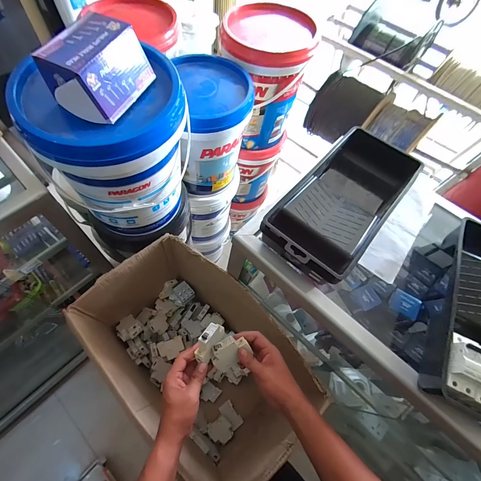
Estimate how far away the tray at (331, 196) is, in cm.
46.8
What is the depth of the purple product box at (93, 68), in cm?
41.5
